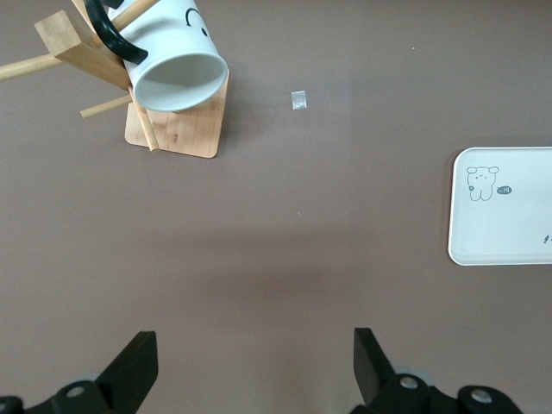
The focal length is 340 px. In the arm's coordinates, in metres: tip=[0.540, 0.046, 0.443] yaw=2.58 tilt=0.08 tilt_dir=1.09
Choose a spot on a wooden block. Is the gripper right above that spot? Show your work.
Wooden block: at (65, 36)
Spot straight below the gripper: (271, 203)
Offset right in the picture ~ -0.145 m
Offset up in the picture ~ 0.179 m
Picture right, in the arm's axes = (cos(yaw), sin(yaw)) = (cos(2.58), sin(2.58)) = (-0.846, 0.533)
Picture up, in the arm's axes = (-sin(yaw), cos(yaw)) = (-0.533, -0.846)
Move = offset right * picture right + offset up * picture up = -0.145 * (-0.846, 0.533) + 0.179 * (-0.533, -0.846) = (0.027, -0.229) m
Target = tip + move = (0.540, 0.046) + (0.027, -0.229) = (0.567, -0.183) m
Distance to move = sqrt(0.027**2 + (-0.229)**2) = 0.231 m
Lined up (within 0.02 m)? 0.231 >= 0.02, so no
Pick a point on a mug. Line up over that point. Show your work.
Mug: at (177, 69)
Spot straight below the gripper: (271, 203)
Offset right in the picture ~ -0.094 m
Offset up in the picture ~ 0.182 m
Picture right, in the arm's axes = (cos(yaw), sin(yaw)) = (cos(2.58), sin(2.58)) = (-0.846, 0.533)
Picture up, in the arm's axes = (-sin(yaw), cos(yaw)) = (-0.533, -0.846)
Move = offset right * picture right + offset up * picture up = -0.094 * (-0.846, 0.533) + 0.182 * (-0.533, -0.846) = (-0.017, -0.204) m
Target = tip + move = (0.540, 0.046) + (-0.017, -0.204) = (0.523, -0.158) m
Distance to move = sqrt((-0.017)**2 + (-0.204)**2) = 0.205 m
Lined up already (within 0.02 m)? 0.205 >= 0.02, so no
